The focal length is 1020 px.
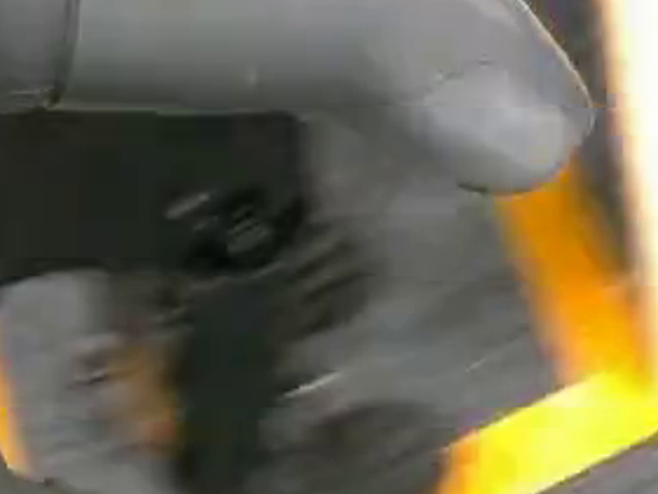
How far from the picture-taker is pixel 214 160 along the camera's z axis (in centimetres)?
35.8

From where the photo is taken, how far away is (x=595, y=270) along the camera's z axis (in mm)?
717

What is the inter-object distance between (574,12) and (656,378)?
0.325 meters

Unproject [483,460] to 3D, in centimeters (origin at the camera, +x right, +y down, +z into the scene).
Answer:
(10.3, 14.4, 67.7)

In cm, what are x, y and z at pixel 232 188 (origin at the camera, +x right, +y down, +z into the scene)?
(-3.1, -2.0, 37.2)

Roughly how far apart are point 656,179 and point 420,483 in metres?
0.325

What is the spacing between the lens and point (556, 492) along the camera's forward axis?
2.135 ft

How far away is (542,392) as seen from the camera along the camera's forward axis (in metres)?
0.686

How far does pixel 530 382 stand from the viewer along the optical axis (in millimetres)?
693

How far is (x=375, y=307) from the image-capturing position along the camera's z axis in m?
0.756

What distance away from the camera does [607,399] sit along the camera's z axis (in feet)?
2.193

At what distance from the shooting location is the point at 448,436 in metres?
0.689

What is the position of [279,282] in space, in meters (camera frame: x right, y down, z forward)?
(-0.018, 0.015, 0.428)

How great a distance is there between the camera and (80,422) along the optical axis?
2.573 ft
